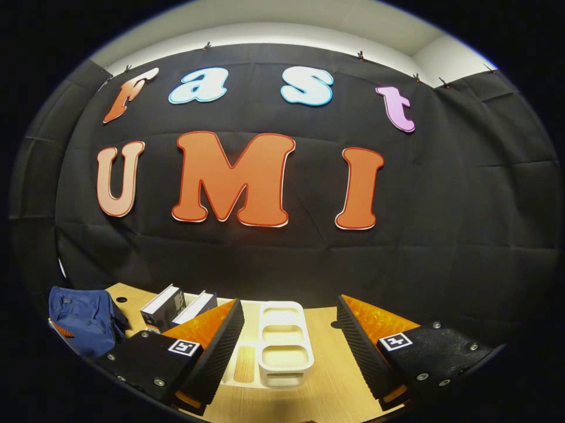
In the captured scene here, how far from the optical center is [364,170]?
1.736 ft

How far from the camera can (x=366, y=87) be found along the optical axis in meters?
0.51

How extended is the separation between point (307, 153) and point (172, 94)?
54.8 centimetres

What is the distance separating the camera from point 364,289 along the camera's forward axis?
0.59 m

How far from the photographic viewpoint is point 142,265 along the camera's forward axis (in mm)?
548

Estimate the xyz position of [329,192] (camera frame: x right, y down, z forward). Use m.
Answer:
(0.137, -0.061, 0.532)

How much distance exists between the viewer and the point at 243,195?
51.4 centimetres

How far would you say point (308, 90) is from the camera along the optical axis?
0.49 m

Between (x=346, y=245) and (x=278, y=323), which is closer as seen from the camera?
(x=278, y=323)

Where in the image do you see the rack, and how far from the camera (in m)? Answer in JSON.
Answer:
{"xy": [282, 343], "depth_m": 0.282}

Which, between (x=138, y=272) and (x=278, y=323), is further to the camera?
(x=138, y=272)

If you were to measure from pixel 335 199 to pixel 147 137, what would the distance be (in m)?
0.66

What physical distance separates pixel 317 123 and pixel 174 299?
0.64 m

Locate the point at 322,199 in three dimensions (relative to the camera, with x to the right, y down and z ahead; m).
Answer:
(0.116, -0.040, 0.534)

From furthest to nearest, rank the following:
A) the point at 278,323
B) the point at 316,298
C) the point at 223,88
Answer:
the point at 316,298 → the point at 223,88 → the point at 278,323

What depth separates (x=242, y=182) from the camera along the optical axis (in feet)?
1.66

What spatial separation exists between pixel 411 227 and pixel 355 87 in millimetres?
614

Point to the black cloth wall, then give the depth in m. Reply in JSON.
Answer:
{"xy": [282, 258], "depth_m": 0.560}

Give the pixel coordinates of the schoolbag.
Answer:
[81,321]

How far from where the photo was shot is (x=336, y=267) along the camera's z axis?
57.3cm
